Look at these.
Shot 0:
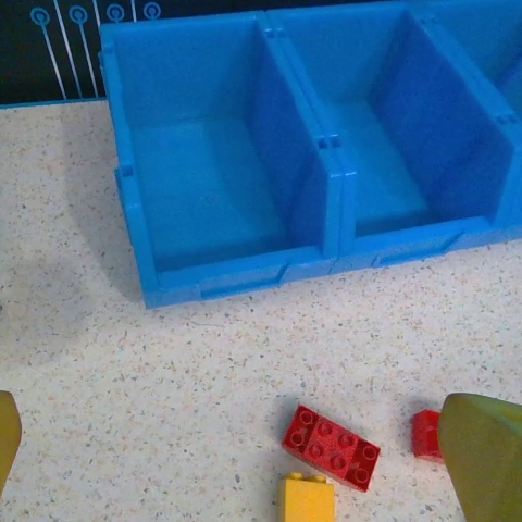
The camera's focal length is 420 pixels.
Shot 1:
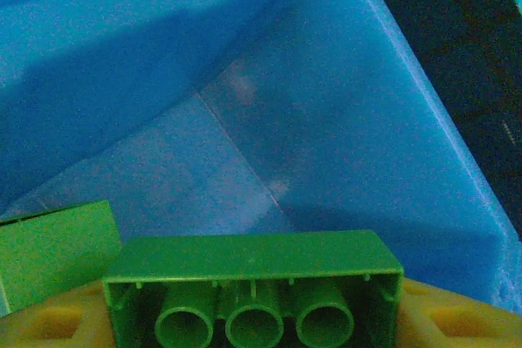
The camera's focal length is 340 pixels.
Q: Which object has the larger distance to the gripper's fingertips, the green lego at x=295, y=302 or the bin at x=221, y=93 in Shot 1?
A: bin
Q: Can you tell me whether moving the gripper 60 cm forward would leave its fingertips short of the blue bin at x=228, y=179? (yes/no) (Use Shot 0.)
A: No
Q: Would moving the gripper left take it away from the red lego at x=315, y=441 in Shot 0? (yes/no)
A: Yes
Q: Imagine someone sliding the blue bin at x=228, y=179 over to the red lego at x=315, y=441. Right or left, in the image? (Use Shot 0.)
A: right
